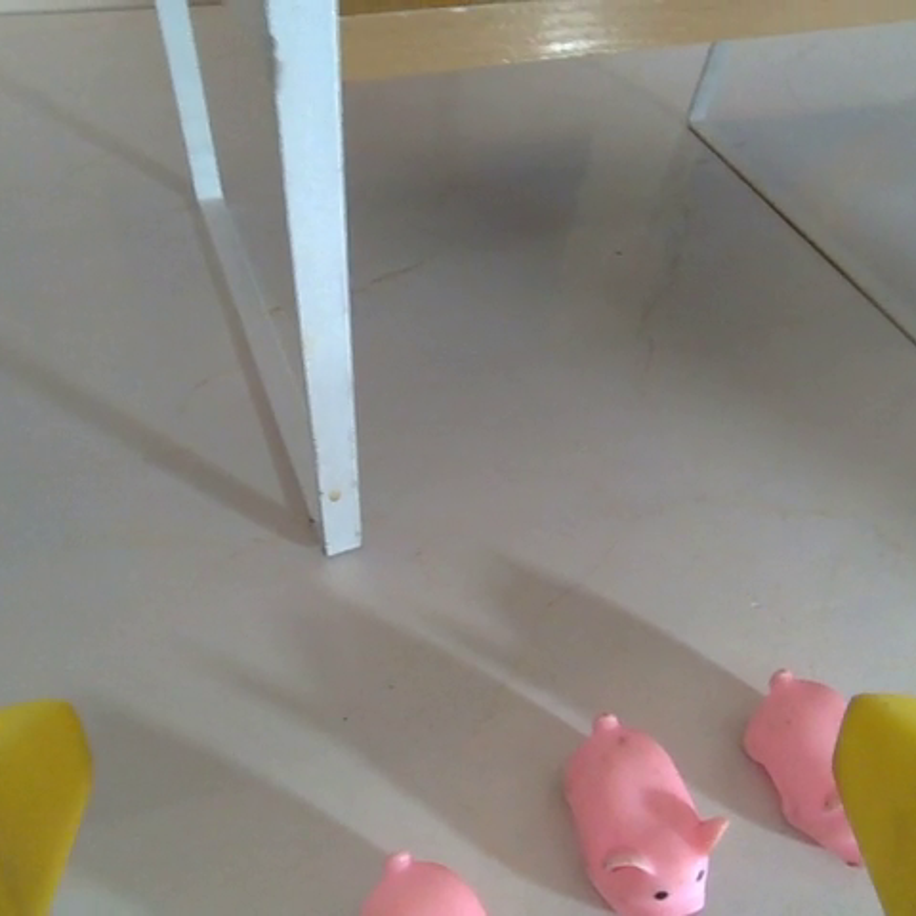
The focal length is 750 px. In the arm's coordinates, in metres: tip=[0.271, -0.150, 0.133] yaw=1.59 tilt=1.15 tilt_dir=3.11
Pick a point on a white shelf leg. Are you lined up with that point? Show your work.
White shelf leg: at (313, 287)
Spot straight below the gripper: (411, 886)
Gap right in the picture ≈ -0.029 m
Gap up in the picture ≈ 0.096 m
Picture right, in the arm's axes = (cos(yaw), sin(yaw)) = (cos(1.59), sin(1.59)) = (-0.019, 1.000)
Picture up, in the arm's axes = (-sin(yaw), cos(yaw)) = (-1.000, -0.019)
Move = gap right × picture right + gap up × picture up = -0.029 × (-0.019, 1.000) + 0.096 × (-1.000, -0.019) = (-0.095, -0.031) m
New position = tip + move = (0.271, -0.150) + (-0.095, -0.031) = (0.176, -0.181) m
Length of the move = √((-0.095)² + (-0.031)²) = 0.100 m
Lined up (within 0.02 m)? 0.100 ≥ 0.02, so no
